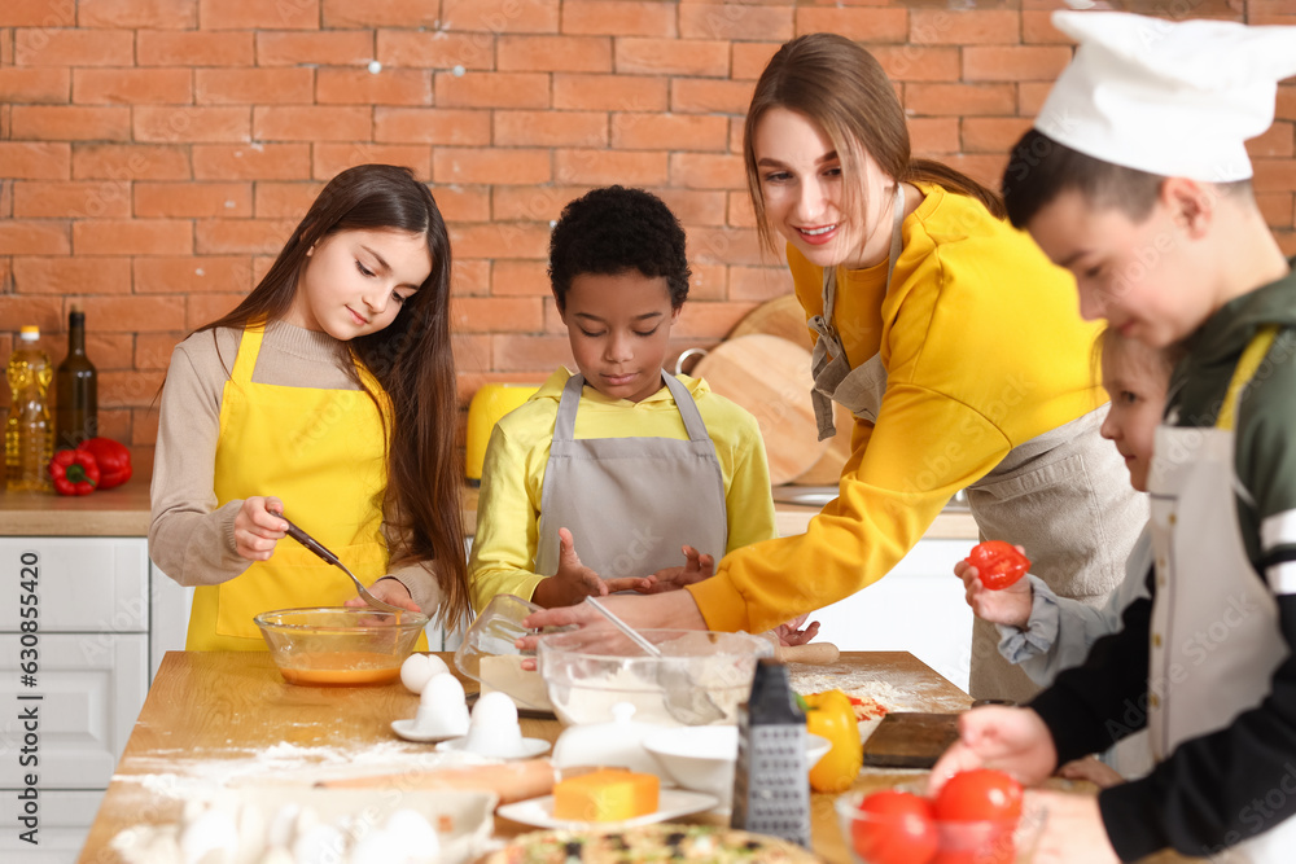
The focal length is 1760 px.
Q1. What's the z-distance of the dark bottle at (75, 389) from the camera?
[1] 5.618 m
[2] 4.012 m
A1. [2]

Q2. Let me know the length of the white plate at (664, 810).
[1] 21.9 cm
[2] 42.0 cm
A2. [1]

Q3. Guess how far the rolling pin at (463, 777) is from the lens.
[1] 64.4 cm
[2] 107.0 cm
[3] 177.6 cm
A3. [3]

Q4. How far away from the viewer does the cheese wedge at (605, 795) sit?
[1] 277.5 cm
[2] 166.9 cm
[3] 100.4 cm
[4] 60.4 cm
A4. [2]

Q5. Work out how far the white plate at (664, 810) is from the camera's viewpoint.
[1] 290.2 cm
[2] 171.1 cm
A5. [2]

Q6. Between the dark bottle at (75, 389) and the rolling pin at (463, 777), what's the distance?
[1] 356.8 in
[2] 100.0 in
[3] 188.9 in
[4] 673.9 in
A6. [2]

